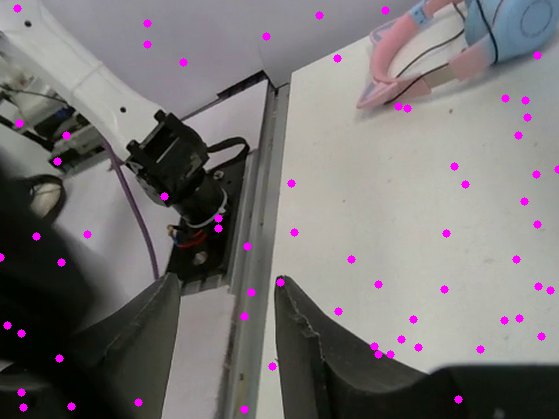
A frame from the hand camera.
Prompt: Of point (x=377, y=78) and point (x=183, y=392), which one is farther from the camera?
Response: Point (x=377, y=78).

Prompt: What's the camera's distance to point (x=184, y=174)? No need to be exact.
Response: Roughly 52 cm.

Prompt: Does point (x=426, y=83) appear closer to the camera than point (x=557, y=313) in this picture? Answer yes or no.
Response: no

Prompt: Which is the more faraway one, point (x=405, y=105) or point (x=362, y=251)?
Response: Point (x=405, y=105) is the more distant one.

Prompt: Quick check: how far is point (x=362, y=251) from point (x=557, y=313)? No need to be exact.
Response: Somewhere around 17 cm.

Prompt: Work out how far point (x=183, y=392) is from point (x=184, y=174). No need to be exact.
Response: I get 24 cm.

